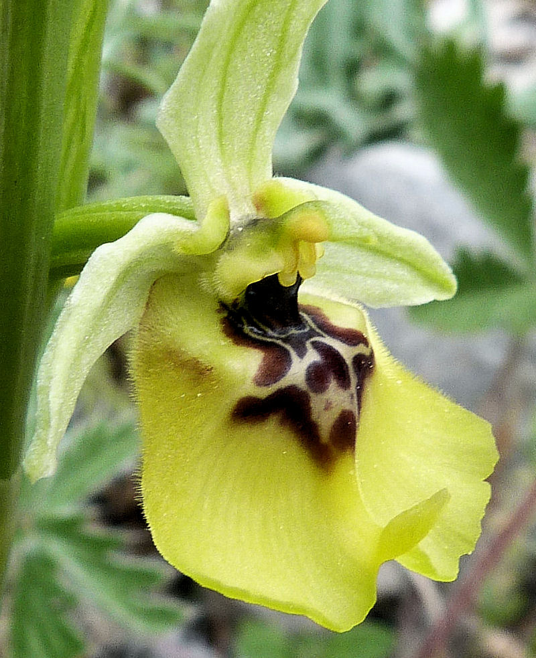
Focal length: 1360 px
**Question:** Does the veined sepal located at (110,314) lie beyond 2.5 cm of the camera?
[a] No [b] Yes
**Answer:** b

**Question:** Estimate the distance between the camera and the spot at (392,379).
[a] 6 cm [b] 11 cm
**Answer:** a

**Question:** What's the camera depth reading for the spot at (202,123)?
[a] 12 cm [b] 5 cm [c] 3 cm [d] 8 cm
**Answer:** b

